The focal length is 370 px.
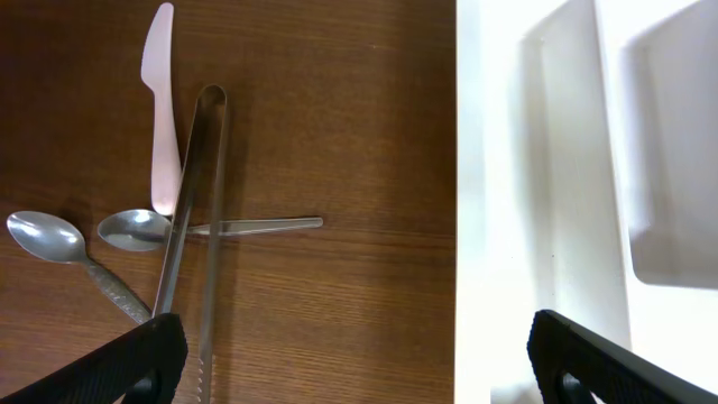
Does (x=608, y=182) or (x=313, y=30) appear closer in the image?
(x=608, y=182)

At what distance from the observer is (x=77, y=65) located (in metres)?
0.274

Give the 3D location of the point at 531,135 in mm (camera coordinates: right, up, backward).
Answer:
(123, 49, -262)

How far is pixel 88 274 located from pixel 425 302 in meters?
0.220

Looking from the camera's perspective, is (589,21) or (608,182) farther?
(589,21)

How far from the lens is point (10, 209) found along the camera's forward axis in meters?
0.246

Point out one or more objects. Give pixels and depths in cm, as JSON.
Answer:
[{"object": "pale plastic knife", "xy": [160, 107], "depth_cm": 26.5}]

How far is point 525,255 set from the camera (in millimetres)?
242

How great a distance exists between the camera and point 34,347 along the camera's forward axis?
224 millimetres

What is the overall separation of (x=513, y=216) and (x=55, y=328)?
1.001 ft

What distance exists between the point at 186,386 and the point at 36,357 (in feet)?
0.314

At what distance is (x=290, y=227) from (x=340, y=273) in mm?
46

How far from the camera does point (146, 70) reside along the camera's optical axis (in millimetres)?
274

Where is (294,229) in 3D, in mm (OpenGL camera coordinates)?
(-44, -18, -245)

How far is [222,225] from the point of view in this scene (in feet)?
0.803

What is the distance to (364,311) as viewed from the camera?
232 mm

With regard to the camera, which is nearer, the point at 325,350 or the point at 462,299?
the point at 462,299

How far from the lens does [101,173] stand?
0.831 ft
